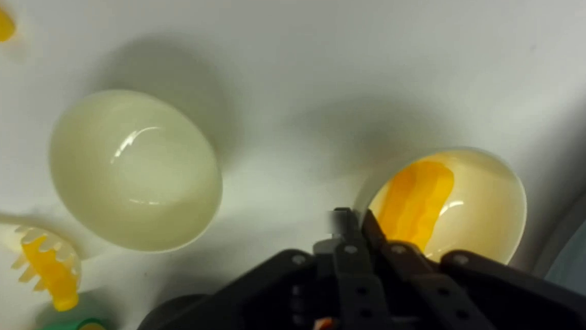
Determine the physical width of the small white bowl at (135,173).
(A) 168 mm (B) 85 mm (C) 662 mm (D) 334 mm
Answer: B
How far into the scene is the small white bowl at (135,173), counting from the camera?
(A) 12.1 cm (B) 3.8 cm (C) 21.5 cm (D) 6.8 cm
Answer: C
